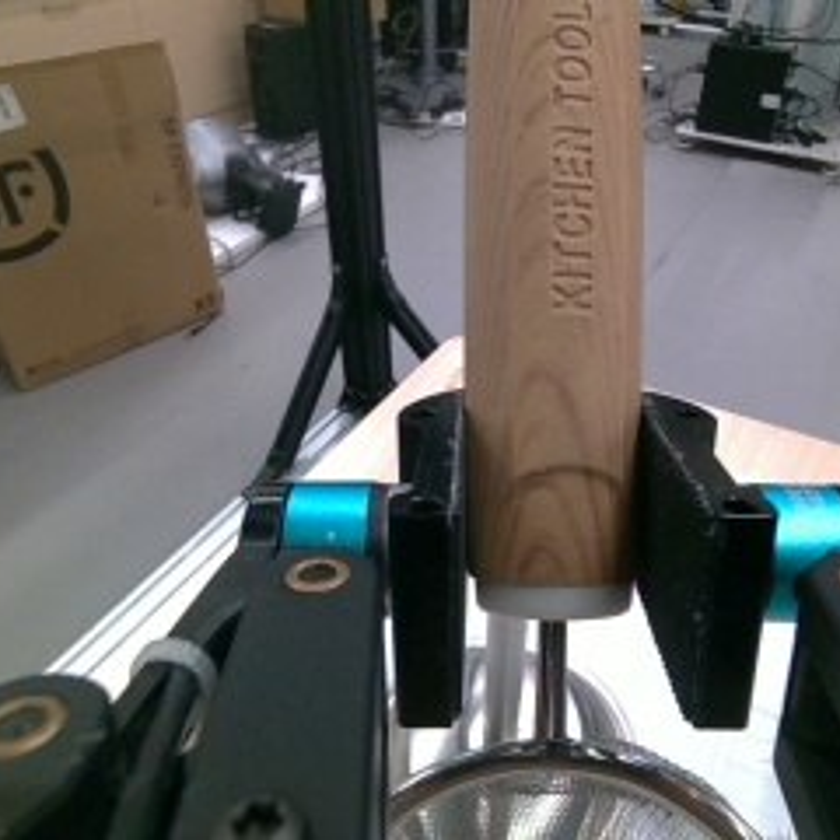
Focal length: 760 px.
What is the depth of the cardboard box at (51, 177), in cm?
158.9
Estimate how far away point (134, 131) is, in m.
1.608
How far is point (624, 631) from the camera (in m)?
0.474
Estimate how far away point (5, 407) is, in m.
1.640
